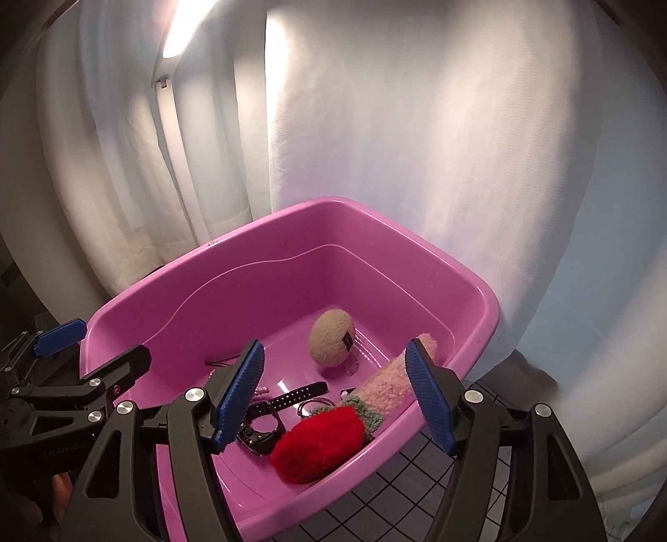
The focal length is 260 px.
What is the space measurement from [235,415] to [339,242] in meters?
0.276

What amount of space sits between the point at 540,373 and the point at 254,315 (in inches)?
15.46

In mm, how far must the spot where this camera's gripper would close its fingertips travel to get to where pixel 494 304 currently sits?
145

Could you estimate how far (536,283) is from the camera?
0.149m

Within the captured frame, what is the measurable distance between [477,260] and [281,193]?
228 mm

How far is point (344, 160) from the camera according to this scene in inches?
10.94

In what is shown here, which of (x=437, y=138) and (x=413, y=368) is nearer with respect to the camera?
(x=413, y=368)

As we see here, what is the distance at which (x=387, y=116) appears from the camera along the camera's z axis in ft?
0.757

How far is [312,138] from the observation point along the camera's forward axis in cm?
24.8

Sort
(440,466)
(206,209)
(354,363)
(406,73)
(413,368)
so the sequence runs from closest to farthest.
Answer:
(413,368) → (406,73) → (440,466) → (354,363) → (206,209)

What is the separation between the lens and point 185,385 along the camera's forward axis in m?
0.300

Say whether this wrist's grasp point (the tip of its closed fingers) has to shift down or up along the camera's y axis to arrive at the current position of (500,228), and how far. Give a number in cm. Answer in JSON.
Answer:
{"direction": "up", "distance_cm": 7.8}

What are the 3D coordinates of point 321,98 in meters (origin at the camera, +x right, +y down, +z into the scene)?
(-0.014, -0.192, 0.215)

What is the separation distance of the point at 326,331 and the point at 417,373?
0.213m

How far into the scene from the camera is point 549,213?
0.375 feet

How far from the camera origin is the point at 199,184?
41.0cm

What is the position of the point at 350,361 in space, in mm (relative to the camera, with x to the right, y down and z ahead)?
(22, 110, 350)

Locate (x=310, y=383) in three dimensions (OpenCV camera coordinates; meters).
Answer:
(-0.033, 0.134, 0.328)

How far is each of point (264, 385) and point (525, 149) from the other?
0.377 meters

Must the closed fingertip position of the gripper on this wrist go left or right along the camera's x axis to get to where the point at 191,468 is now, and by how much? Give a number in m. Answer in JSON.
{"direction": "left", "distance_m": 0.037}

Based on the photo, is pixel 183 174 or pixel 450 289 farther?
pixel 183 174

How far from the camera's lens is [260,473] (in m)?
0.240

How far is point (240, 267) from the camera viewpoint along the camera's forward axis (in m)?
0.282

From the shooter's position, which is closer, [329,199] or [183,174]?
[329,199]

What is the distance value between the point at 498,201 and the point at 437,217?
0.316ft

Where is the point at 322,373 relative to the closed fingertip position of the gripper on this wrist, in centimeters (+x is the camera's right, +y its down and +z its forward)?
(-1.8, 8.7, 20.9)

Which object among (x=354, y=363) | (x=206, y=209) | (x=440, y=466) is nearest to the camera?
(x=440, y=466)
